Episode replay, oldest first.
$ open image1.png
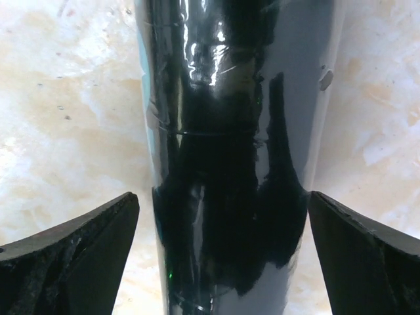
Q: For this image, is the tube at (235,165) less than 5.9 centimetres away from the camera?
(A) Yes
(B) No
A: (B)
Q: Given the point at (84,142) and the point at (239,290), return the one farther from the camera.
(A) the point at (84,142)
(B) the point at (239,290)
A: (A)
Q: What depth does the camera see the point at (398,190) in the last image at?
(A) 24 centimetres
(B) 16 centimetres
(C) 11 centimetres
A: (B)
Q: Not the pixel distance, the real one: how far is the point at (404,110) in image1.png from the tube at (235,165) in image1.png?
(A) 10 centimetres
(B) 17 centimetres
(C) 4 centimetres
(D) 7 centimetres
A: (A)
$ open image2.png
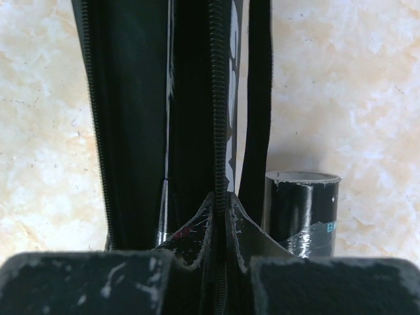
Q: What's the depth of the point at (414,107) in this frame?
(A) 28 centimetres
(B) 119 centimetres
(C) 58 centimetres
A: (A)
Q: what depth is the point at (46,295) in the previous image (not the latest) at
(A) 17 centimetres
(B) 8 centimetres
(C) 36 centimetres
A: (B)
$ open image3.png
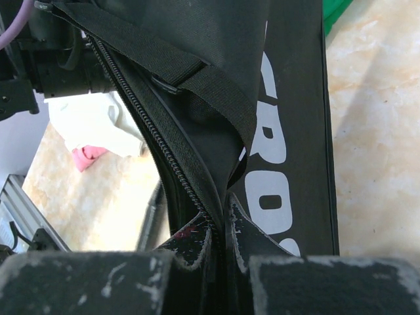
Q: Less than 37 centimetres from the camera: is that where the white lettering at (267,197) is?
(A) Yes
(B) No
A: (A)
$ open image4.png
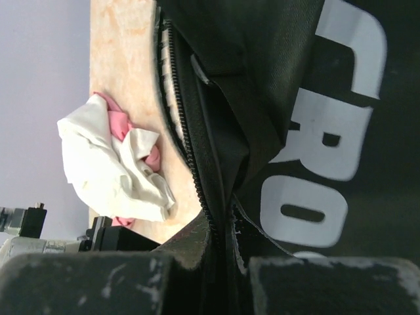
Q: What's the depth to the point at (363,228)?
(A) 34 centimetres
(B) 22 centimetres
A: (B)
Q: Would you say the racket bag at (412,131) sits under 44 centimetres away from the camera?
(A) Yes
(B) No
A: (A)
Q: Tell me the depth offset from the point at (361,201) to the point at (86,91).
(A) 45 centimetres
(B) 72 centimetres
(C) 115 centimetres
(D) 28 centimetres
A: (A)
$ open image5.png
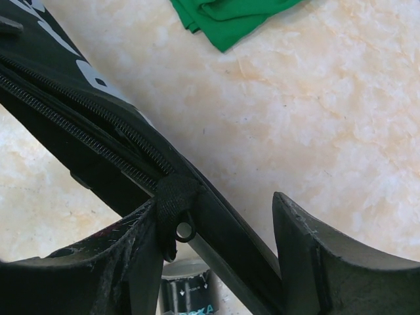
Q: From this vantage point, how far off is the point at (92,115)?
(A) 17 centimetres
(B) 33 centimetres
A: (A)
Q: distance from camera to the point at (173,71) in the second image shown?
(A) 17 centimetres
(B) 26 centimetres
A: (A)
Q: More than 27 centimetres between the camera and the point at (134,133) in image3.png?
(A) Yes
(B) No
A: (A)
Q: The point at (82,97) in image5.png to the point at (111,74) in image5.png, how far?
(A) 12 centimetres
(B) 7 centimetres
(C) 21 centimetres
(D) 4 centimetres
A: (C)
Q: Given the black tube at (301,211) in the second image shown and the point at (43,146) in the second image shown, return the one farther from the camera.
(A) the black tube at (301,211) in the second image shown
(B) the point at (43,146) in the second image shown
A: (B)
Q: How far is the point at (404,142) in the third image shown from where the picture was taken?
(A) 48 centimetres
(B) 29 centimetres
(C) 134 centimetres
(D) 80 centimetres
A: (B)
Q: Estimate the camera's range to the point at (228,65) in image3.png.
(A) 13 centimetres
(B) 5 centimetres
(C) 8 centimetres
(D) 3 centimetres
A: (A)
